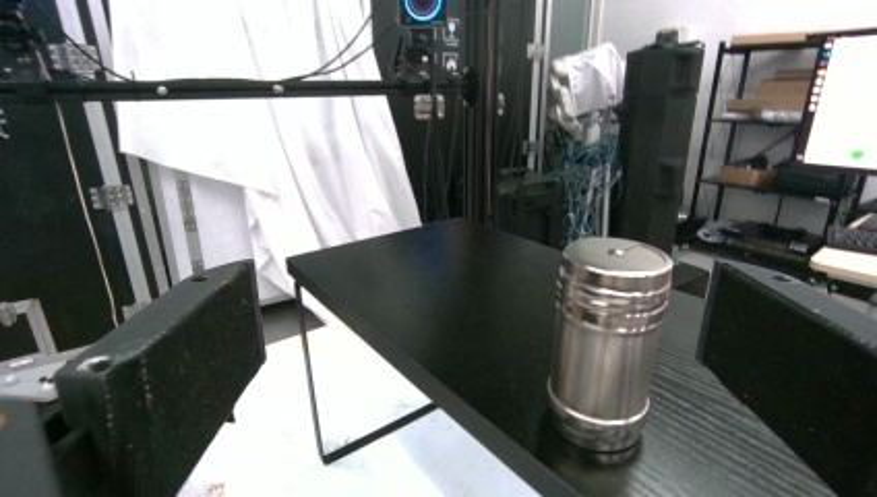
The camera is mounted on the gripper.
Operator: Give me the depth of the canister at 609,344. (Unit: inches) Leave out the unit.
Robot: 6.5
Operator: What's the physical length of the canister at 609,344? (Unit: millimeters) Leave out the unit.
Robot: 87
